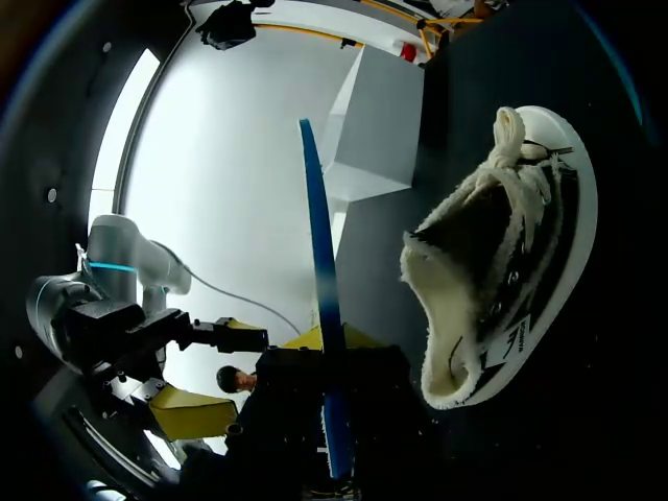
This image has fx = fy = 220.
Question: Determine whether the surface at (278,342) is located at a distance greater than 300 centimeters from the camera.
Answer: no

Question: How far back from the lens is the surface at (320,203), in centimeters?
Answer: 10.6 centimeters

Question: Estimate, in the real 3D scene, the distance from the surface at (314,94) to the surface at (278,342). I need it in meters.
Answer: 2.066 meters

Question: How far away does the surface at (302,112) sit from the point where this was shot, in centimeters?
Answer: 143.0 centimeters

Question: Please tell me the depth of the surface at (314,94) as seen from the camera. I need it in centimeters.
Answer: 141.1 centimeters

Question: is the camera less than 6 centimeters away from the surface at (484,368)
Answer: no

